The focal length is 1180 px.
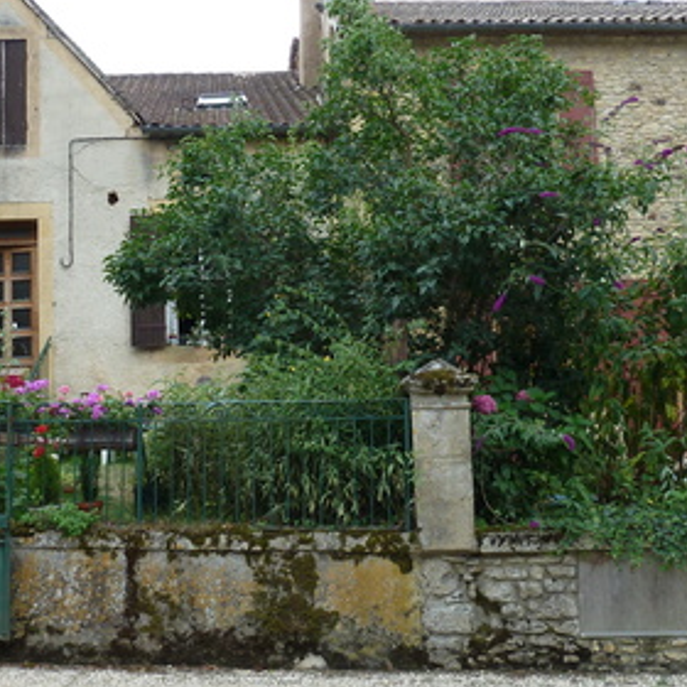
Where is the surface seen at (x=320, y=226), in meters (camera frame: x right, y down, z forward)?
(-0.21, -1.03, 10.36)

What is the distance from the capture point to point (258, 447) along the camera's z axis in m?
8.35

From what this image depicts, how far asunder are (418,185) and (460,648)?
3.51m

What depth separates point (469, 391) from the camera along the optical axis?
8306 mm

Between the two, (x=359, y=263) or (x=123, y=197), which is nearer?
(x=359, y=263)

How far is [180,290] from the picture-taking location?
1047cm

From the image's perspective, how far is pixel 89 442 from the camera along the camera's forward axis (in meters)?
8.41

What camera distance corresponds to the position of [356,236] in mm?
9781

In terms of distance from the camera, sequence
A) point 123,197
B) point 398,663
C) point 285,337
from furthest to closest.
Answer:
point 123,197
point 285,337
point 398,663

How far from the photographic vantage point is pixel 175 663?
7983 millimetres

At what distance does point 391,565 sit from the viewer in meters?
8.07

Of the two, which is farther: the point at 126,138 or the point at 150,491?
the point at 126,138

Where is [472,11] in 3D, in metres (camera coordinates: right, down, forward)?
(1.85, -4.79, 17.00)

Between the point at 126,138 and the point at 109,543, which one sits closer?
the point at 109,543

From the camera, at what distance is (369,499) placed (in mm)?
8289

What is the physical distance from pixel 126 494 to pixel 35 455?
2.39 ft

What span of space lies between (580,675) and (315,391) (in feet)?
8.65

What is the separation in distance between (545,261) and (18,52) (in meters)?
10.4

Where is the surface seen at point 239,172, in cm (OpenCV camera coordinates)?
(-92, -150, 1027)

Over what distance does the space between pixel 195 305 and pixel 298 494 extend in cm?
293

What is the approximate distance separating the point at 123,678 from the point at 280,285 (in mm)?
3745

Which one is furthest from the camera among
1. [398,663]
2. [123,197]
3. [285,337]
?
[123,197]

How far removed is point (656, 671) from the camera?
8051 millimetres
